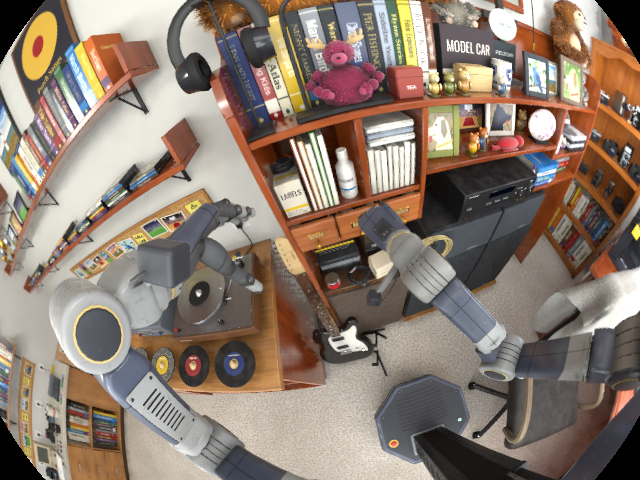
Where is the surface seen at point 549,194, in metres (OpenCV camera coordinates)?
(1.522, -0.302, 0.862)

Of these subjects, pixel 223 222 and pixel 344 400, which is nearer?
pixel 223 222

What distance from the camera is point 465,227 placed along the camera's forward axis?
69.6 cm

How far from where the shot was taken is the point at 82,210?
641mm

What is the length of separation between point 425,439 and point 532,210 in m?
1.180

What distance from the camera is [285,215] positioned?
0.601 meters

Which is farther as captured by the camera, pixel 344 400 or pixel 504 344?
pixel 344 400

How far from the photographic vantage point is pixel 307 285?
93.2 centimetres

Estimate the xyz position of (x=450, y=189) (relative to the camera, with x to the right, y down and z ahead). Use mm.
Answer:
(457, -177, 663)

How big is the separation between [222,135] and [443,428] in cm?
155.7

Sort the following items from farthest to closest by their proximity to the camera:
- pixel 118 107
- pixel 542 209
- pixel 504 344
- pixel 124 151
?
pixel 542 209 → pixel 124 151 → pixel 118 107 → pixel 504 344

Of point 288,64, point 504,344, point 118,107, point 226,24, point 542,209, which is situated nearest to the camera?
point 226,24

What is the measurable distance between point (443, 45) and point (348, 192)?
0.506 m

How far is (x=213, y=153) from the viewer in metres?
0.676

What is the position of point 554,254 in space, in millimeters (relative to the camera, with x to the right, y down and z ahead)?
(2202, 136, 1212)

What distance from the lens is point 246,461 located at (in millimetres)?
177

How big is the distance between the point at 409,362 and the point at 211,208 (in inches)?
56.97

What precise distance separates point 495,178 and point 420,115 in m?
0.447

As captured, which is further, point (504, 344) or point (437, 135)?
point (437, 135)

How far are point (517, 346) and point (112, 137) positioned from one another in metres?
1.333

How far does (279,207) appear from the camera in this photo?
0.553 m

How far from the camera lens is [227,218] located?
12.61 inches

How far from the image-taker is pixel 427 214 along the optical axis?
75.0cm
